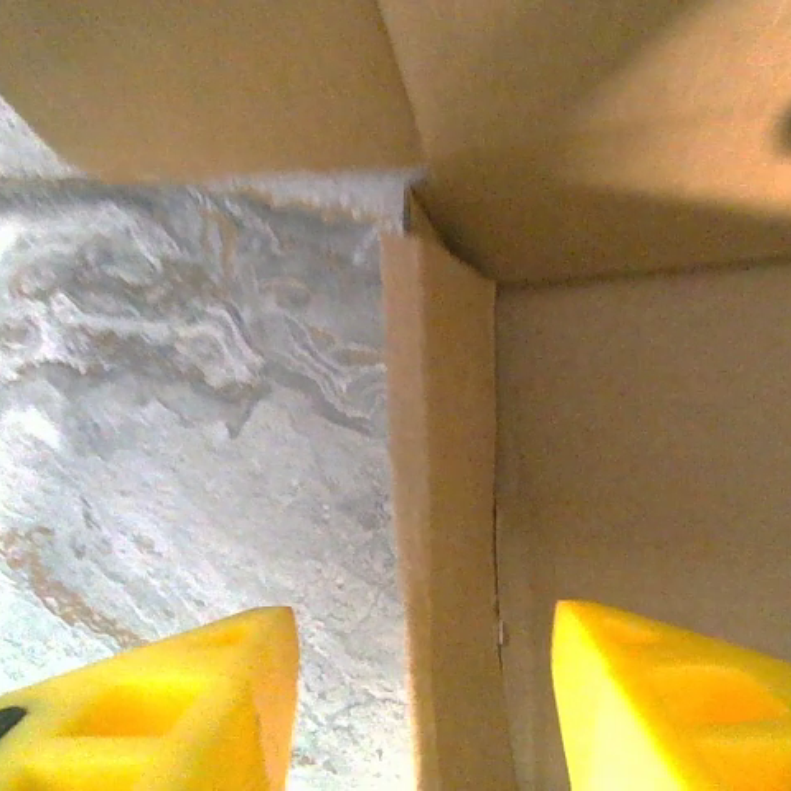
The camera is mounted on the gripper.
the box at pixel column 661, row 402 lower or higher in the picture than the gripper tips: higher
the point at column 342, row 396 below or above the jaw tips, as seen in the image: above
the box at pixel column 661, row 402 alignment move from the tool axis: 5.5 cm to the right and 0.7 cm up
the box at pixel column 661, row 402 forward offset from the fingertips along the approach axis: 6.3 cm
